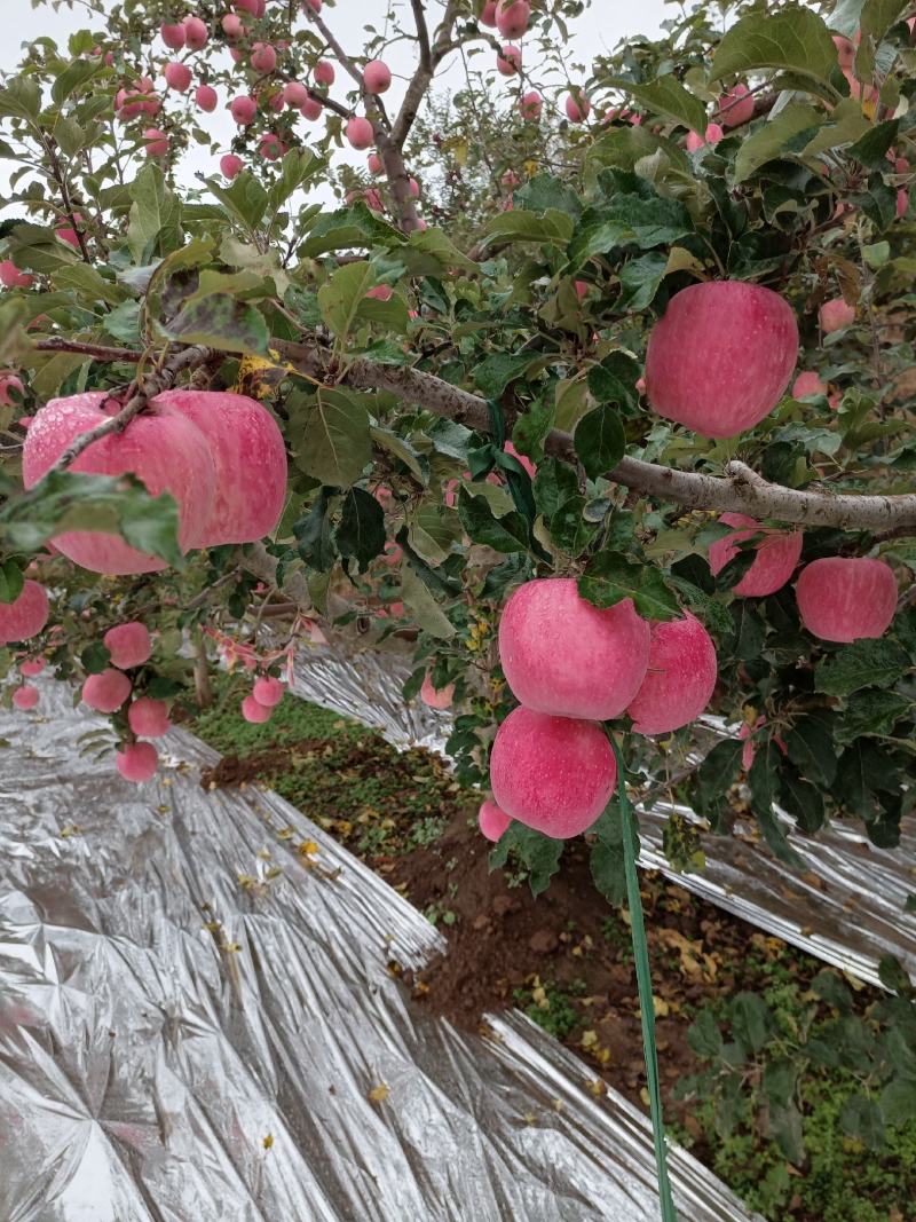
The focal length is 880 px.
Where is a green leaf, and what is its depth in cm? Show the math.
Pixel: (776, 46)
Opposite edges: (716, 49), (831, 41)
Size in the image = √((831 - 716)² + (49 - 41)²) = 115 px
Physical size ≈ 6.1 cm
Distance from the camera = focal length × physical size / size in the image = 880 × 6.1 / 115 = 46.7 cm
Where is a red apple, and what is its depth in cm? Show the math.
Pixel: (120, 455)
Opposite edges: (37, 416), (205, 521)
Size in the image = √((205 - 37)² + (521 - 416)²) = 198 px
Physical size ≈ 8.8 cm
Distance from the camera = focal length × physical size / size in the image = 880 × 8.8 / 198 = 39.1 cm
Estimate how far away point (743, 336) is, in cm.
52.6
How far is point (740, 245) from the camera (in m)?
0.52
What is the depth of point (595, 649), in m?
0.51
